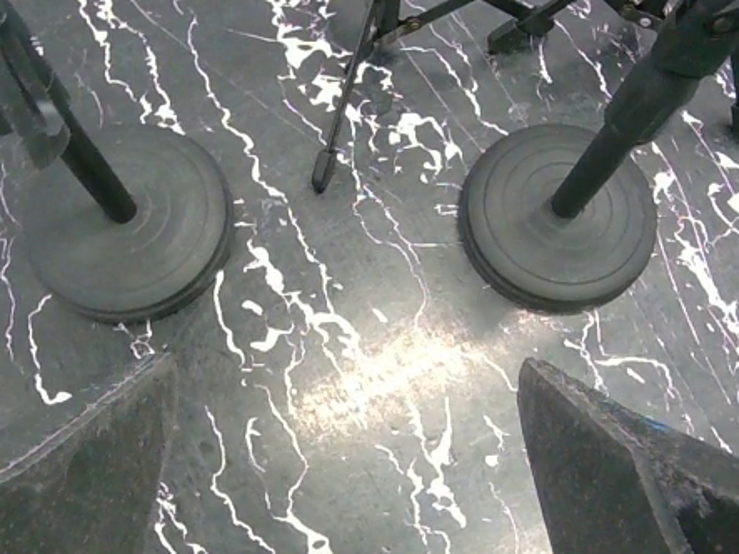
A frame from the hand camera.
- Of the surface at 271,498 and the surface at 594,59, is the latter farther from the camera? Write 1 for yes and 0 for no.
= 1
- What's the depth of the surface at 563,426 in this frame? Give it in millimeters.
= 122
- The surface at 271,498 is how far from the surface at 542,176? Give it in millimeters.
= 225
